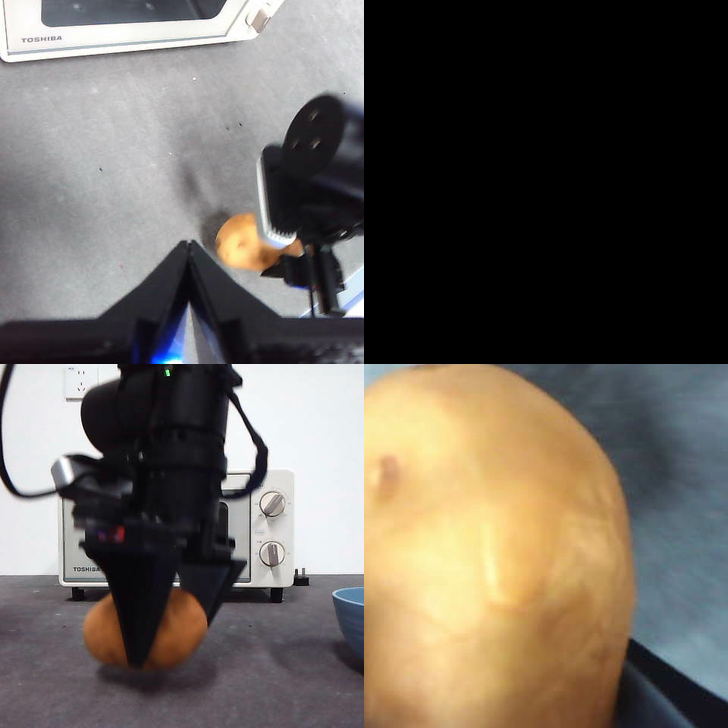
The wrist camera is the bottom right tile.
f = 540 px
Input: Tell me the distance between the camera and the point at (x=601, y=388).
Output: Approximately 13.1 cm.
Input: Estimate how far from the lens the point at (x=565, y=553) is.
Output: Approximately 7.7 cm.
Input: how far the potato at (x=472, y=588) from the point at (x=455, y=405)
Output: Approximately 2.8 cm.
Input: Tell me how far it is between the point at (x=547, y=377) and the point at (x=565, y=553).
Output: Approximately 6.7 cm.
